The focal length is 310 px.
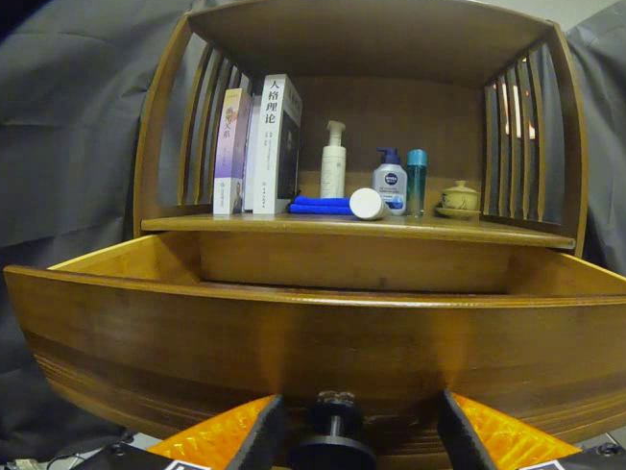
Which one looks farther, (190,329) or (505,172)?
(505,172)

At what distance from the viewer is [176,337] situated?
13.6 centimetres

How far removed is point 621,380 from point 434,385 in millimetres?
140

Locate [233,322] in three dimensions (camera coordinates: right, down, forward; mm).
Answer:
(-36, 42, 130)

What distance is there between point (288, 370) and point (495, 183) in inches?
23.96

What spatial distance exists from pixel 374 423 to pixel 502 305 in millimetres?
91

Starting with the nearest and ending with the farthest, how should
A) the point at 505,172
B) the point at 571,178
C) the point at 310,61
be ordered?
the point at 571,178 → the point at 505,172 → the point at 310,61

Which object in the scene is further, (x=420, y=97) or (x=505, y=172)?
(x=420, y=97)

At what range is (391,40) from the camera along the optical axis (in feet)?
1.490

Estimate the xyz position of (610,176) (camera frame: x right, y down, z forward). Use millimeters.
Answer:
(1030, -302, 733)

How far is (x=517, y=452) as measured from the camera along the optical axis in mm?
62

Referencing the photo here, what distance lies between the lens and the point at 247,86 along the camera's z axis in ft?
2.088

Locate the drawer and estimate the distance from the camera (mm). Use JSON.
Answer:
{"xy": [352, 348], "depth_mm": 123}

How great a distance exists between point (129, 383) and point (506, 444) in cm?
19.9

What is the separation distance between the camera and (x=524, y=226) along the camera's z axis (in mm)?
409

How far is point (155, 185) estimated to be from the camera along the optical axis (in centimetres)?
39.0

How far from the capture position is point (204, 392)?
139mm

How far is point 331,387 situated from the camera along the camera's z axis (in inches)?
5.02
